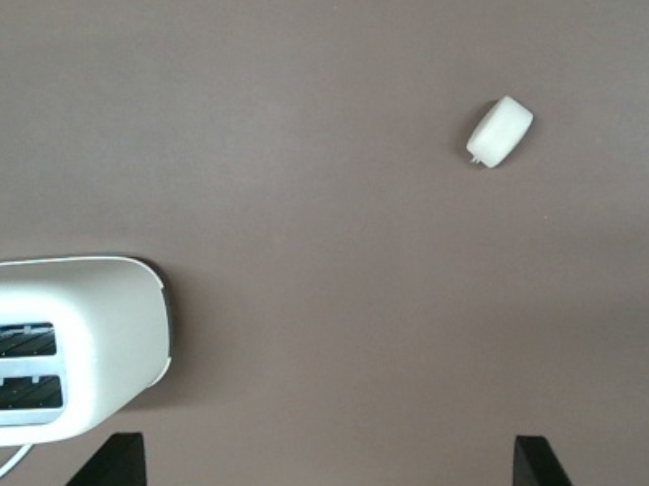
If the cream two-slot toaster were shoved sideways into the bun, which side of the cream two-slot toaster would take the hit, right or left, as the camera sees it? Answer: right
From the camera's spot, on which side of the bun should I tell someone to look for the cream two-slot toaster, right or left? Answer: left
Working up from the photo's lower edge, would the bun be met sooner than the cream two-slot toaster? Answer: no
